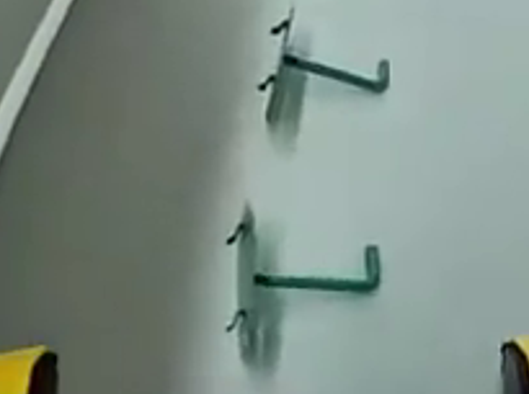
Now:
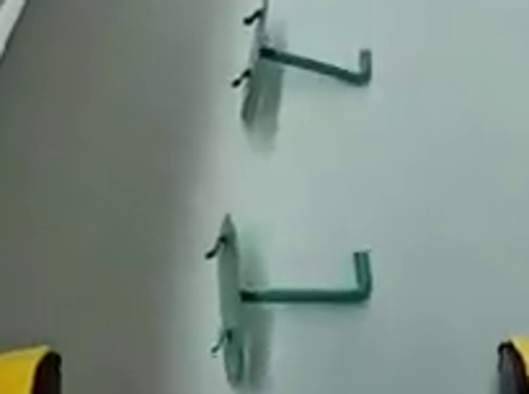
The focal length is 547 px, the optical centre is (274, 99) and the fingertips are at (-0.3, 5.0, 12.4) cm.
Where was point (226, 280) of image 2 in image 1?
[244, 264]
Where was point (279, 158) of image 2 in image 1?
[300, 159]
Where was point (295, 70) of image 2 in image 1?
[317, 77]
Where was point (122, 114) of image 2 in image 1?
[154, 116]
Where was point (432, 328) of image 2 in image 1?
[438, 321]
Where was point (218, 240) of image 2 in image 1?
[237, 228]
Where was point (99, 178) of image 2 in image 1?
[130, 175]
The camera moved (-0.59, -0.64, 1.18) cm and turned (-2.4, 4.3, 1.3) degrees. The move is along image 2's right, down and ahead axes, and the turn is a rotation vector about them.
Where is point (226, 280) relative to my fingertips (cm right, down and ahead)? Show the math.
Same point in image 1: (244, 264)
Lens distortion: small
With the camera's turn undone = (244, 264) rotated by (2.4, -4.3, -1.3) degrees = (207, 241)
Parallax in y = 241 - 280 = -39 px
Pixels from centre = 241 - 99 = 142 px
Depth = (focal length * move down - pixels from centre * move ahead) / parallax = (547 * (-0.64) - 142 * 1.18) / (-39) = (-350.08 - 167.56) / (-39) = -517.64 / (-39) = 13.3 cm
Right of the camera: about -1.2 cm
Down from the camera: about 4.6 cm
From the fingertips = (right, down, depth) - fingertips = (-1.2, 4.6, 13.3) - (-0.3, 5.0, 12.4) = (-0.9, -0.4, 0.9) cm
Is that point where the fingertips would close? maybe
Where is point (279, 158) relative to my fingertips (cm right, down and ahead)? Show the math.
Same point in image 1: (300, 159)
Lens distortion: small
With the camera's turn undone = (300, 159) rotated by (2.4, -4.3, -1.3) degrees = (260, 136)
Parallax in y = 136 - 158 = -22 px
Pixels from centre = 136 - 99 = 37 px
Depth = (focal length * move down - pixels from centre * move ahead) / parallax = (547 * (-0.64) - 37 * 1.18) / (-22) = (-350.08 - 43.66) / (-22) = -393.74 / (-22) = 17.9 cm
Right of the camera = (x - centre x) * depth / focal length = (279 - 274) * 17.9 / 547 = 0.2 cm
Down from the camera = (y - centre y) * depth / focal length = (158 - 99) * 17.9 / 547 = 1.9 cm
From the fingertips = (right, down, depth) - fingertips = (0.2, 1.9, 17.9) - (-0.3, 5.0, 12.4) = (0.5, -3.1, 5.5) cm
Is that point where the fingertips would close? no
